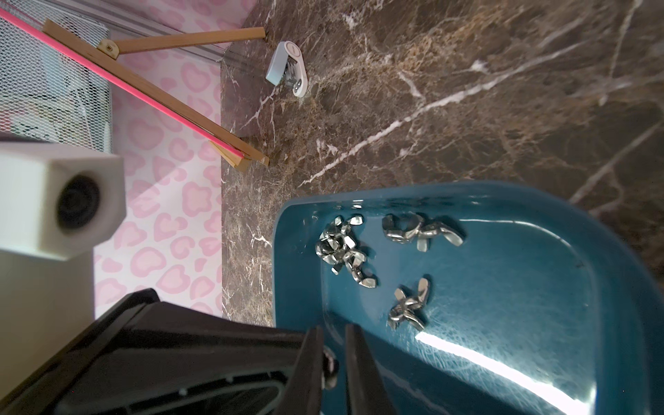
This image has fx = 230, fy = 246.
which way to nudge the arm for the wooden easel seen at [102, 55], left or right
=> left
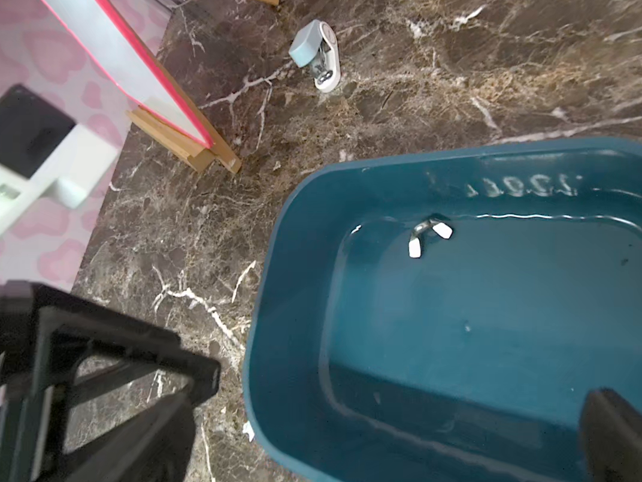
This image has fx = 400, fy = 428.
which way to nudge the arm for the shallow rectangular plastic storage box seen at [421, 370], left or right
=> right
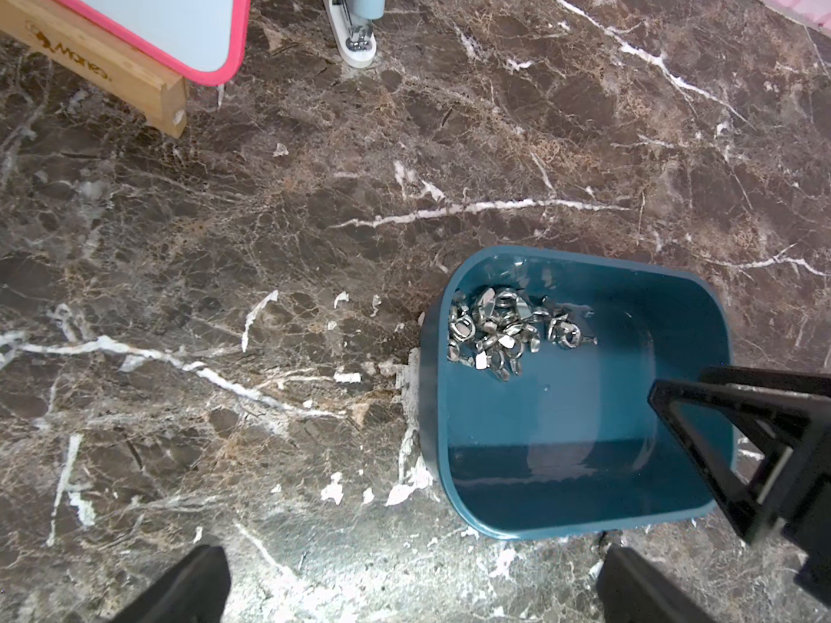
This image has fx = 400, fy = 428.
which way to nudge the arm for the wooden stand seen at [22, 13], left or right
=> left
